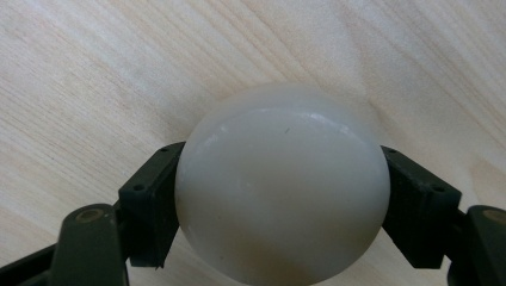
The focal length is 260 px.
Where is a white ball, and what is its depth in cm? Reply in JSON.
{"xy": [283, 181], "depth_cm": 7.2}
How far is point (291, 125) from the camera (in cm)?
6.7
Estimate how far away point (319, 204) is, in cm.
7.3
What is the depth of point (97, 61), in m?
0.10
